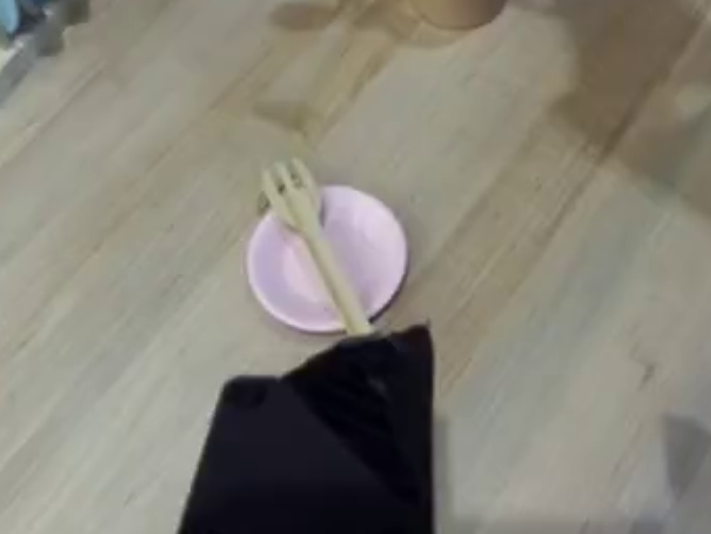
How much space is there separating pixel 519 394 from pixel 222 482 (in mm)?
254

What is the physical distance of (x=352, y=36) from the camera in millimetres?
453

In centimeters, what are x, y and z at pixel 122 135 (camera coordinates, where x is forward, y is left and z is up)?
(44.1, 12.8, 7.3)

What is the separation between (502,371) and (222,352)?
13.7 centimetres

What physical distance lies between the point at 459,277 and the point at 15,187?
0.803 feet

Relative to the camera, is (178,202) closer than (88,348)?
No

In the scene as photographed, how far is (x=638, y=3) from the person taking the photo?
0.440 metres

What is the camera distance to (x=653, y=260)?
37.2cm

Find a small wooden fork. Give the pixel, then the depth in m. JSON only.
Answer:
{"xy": [318, 239], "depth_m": 0.380}

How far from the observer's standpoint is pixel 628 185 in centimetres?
39.1

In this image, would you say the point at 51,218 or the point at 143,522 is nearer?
the point at 143,522

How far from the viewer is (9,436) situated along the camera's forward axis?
0.375 m

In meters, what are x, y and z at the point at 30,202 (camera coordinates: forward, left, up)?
(0.429, 0.172, 0.034)

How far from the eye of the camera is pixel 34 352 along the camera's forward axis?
1.286ft

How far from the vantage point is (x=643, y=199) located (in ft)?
1.269

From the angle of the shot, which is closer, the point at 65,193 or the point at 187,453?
the point at 187,453

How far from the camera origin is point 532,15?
0.444 metres

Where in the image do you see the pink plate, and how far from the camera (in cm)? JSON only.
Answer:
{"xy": [369, 267], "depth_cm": 38.2}

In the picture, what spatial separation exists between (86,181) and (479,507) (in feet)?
0.885
